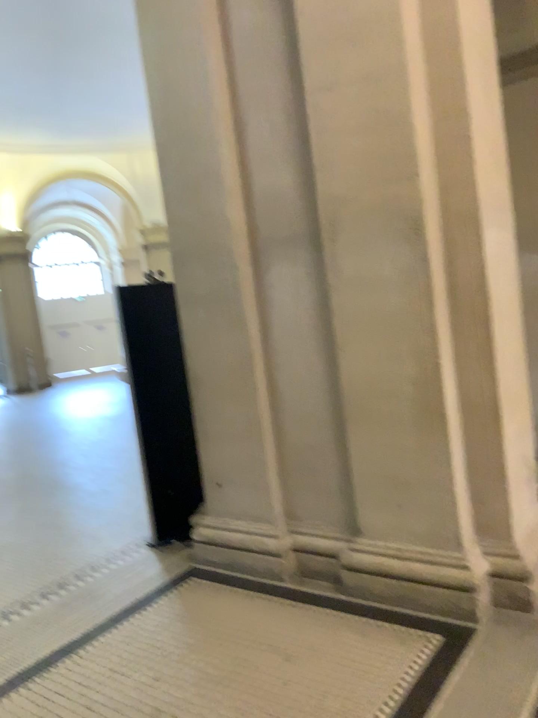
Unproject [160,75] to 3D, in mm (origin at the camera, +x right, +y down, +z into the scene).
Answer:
(-637, -1623, 3430)

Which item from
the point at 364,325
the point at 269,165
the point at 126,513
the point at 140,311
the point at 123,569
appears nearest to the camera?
the point at 364,325

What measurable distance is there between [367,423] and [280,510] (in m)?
0.86

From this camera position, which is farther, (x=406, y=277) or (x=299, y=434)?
(x=299, y=434)

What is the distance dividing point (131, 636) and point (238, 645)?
0.58 metres

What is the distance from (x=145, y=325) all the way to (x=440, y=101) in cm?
239

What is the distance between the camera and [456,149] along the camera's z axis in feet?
8.78

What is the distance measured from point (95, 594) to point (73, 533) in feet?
3.92

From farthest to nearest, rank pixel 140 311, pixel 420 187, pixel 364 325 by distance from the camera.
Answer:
pixel 140 311
pixel 364 325
pixel 420 187

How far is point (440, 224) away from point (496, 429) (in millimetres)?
987

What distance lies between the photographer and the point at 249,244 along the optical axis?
3334 mm

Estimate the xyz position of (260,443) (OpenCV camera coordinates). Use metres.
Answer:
(-0.05, 0.49, 3.40)

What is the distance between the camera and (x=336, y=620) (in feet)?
9.39

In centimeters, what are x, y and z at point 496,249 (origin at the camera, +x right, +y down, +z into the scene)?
(107, -51, 282)

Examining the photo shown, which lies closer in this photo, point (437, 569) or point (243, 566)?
point (437, 569)

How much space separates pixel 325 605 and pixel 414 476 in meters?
0.82

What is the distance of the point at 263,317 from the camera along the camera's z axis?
132 inches

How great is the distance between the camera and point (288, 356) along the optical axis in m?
3.30

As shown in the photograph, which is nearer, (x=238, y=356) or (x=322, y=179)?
(x=322, y=179)

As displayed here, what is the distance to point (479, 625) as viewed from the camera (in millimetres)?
2629

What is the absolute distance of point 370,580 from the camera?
2.98 meters

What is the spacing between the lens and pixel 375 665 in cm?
245

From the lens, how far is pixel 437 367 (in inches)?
107
